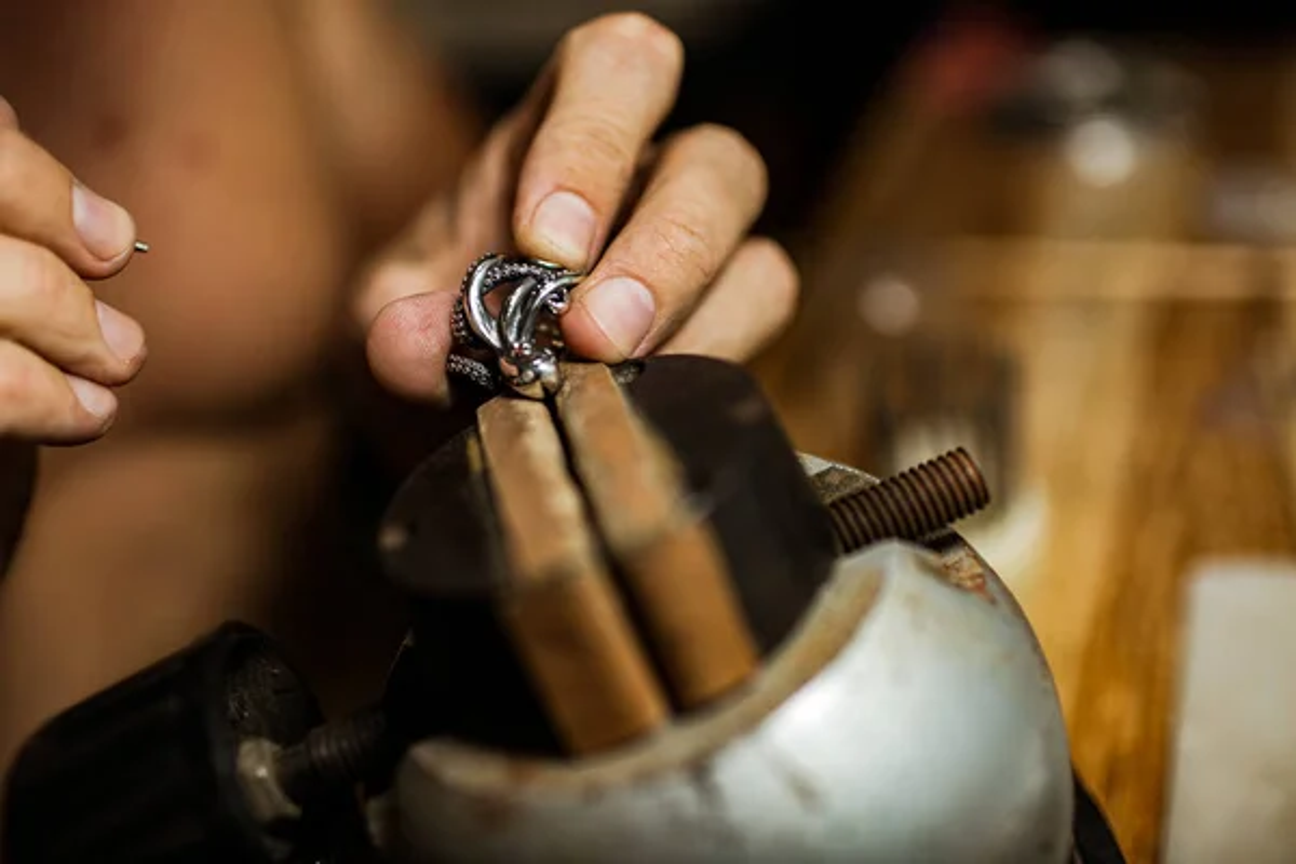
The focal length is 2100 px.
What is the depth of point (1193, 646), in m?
0.492
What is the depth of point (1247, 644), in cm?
48.8
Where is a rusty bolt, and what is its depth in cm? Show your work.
Location: (910, 502)
Opposite edges: (834, 530), (983, 478)
Apparent size = √((983 − 834)² + (530 − 478)²) = 158 px
Actual size ≈ 2.5 cm
Depth = focal length × actual size / apparent size = 2100 × 2.5 / 158 = 33.2 cm
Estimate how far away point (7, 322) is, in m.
0.347
